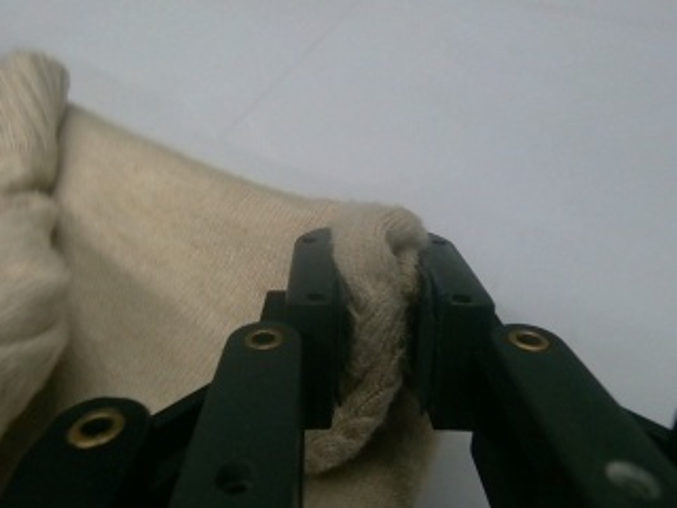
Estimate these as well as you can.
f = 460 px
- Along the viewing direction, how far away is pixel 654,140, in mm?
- 162 mm.
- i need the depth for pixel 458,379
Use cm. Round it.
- 8 cm.
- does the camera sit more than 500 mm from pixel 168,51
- No.
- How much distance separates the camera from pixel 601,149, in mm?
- 162 mm.
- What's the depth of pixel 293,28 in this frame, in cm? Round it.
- 22 cm.
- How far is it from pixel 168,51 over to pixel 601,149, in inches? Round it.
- 8 in.
